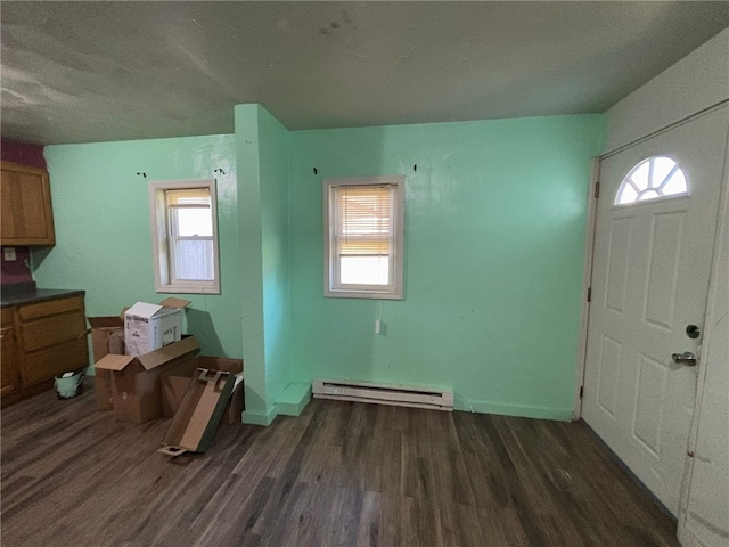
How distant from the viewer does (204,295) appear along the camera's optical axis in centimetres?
299

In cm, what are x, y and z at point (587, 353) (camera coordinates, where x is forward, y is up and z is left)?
(238, -67, -186)

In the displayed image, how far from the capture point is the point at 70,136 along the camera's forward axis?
2793 mm

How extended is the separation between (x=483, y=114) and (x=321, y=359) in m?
2.58

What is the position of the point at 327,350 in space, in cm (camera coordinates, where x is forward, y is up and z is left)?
(280, -75, 36)

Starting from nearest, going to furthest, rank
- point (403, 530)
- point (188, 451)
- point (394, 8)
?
point (394, 8) → point (403, 530) → point (188, 451)

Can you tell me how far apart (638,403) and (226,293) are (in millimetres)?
3450

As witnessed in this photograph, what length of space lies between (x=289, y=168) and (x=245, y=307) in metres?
1.35

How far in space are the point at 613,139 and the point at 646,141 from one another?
12.6 inches

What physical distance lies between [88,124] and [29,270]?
198cm

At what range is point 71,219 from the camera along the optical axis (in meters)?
3.12

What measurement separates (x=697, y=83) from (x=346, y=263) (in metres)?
2.47

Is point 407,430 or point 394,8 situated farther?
point 407,430

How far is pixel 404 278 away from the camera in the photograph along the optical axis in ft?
8.61

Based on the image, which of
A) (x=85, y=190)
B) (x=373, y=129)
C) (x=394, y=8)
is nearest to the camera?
(x=394, y=8)

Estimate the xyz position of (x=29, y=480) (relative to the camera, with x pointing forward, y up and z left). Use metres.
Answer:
(1.79, -1.30, 2.11)

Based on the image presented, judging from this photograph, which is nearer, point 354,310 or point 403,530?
point 403,530

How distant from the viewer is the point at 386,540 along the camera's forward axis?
1452 millimetres

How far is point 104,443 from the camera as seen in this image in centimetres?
214

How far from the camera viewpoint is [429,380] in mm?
2670

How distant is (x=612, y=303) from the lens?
6.94ft

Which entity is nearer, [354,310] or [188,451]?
[188,451]

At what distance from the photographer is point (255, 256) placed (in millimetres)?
2252
